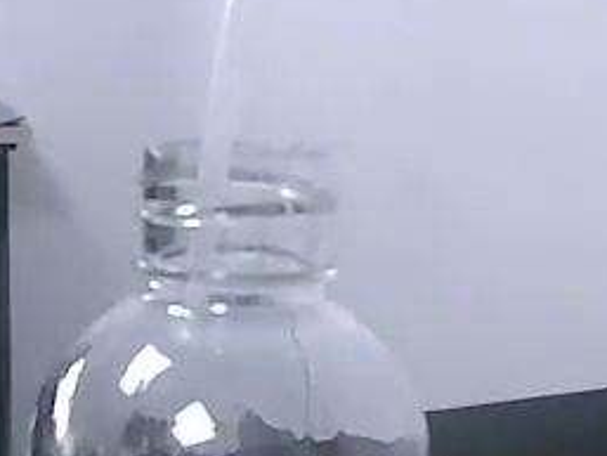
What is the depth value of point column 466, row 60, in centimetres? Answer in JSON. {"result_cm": 101.9}
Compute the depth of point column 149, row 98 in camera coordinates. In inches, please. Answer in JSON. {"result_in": 62.0}
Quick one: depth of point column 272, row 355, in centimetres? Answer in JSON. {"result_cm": 10.3}
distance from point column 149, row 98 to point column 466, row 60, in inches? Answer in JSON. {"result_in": 26.3}
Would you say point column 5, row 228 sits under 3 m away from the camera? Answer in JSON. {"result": true}
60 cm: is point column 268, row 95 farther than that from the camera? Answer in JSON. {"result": true}
